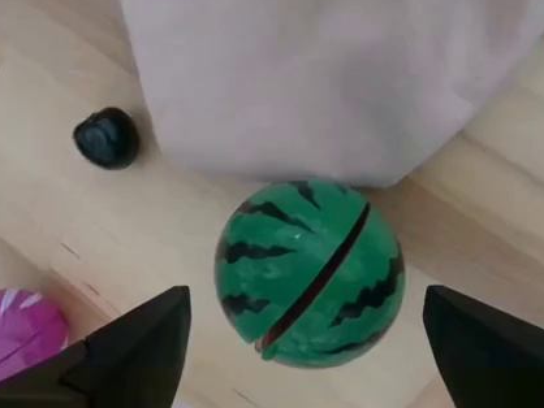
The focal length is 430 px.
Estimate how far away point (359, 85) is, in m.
0.133
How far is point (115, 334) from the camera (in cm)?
7.6
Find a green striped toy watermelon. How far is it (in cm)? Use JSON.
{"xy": [310, 261], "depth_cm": 12.2}
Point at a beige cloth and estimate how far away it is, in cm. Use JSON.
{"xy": [307, 85], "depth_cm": 14.3}
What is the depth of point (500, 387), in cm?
7.9
